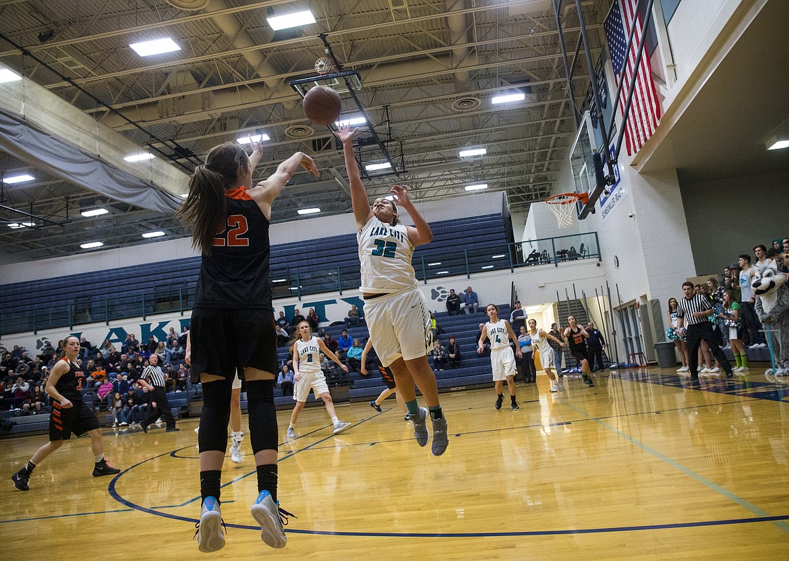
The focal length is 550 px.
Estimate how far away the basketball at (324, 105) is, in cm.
403.9
